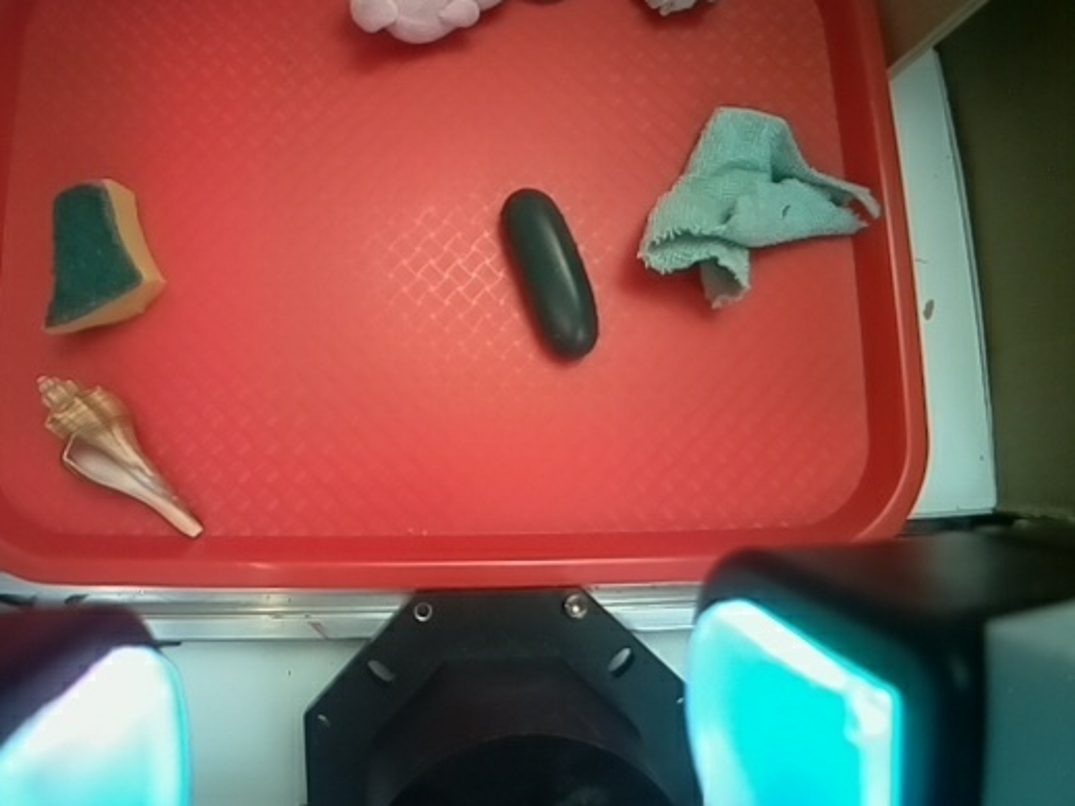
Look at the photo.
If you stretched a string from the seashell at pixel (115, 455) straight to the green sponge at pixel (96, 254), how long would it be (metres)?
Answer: ~0.088 m
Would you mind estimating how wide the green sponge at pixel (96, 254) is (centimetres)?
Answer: Somewhere near 4.4 cm.
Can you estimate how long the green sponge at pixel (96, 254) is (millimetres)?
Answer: About 64 mm, I think.
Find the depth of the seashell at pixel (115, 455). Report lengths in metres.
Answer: Somewhere near 0.290 m.
